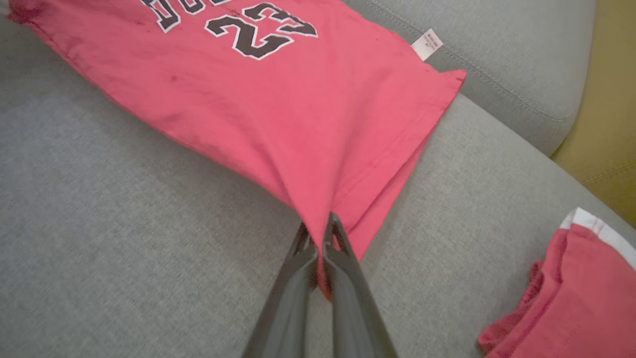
### At which pixel can you see a white tag, and how far away, in centimeters?
[427, 44], 36 centimetres

### Seen from the camera, which is farther off, the spot at pixel [499, 137] or the spot at pixel [462, 173]?
The spot at pixel [499, 137].

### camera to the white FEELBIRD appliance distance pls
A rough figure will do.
No white FEELBIRD appliance visible.

